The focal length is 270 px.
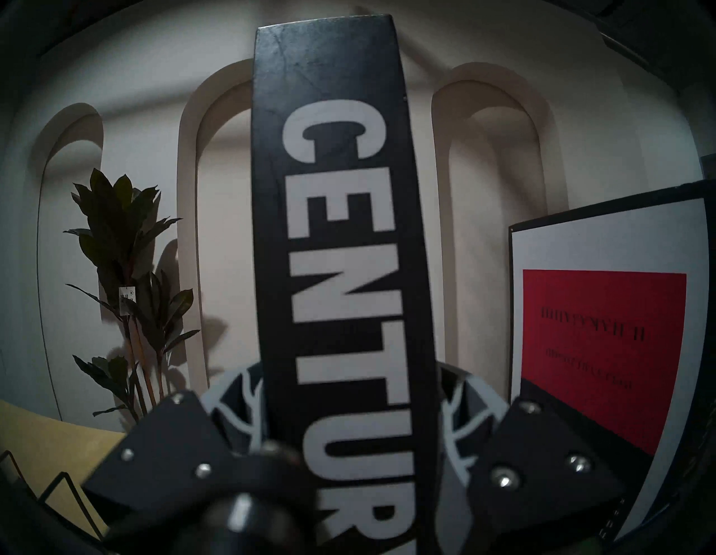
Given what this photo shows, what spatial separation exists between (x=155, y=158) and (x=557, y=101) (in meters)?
2.298

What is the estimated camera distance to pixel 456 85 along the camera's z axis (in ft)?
5.012

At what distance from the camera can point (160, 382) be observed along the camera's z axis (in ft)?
3.990

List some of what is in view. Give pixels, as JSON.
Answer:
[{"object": "thin wire rack", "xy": [64, 477]}]

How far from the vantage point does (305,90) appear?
3.17 inches

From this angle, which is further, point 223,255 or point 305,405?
point 223,255

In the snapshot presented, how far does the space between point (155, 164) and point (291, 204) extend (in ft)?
5.296

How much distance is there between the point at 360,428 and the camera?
0.240ft

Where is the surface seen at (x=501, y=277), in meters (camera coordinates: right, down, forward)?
(0.870, -0.002, 1.561)

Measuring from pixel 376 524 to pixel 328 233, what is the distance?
0.087 meters

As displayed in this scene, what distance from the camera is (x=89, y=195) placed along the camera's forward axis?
892 millimetres

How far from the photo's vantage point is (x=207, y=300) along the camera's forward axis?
1464mm

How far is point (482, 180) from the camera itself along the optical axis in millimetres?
1549

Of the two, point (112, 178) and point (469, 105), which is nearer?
point (112, 178)

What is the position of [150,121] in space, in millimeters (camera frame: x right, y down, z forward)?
(-1071, -821, 1222)

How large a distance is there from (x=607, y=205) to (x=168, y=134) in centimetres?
169.5

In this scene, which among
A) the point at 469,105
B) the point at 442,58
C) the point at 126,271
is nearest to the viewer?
the point at 126,271

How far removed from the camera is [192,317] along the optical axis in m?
1.380
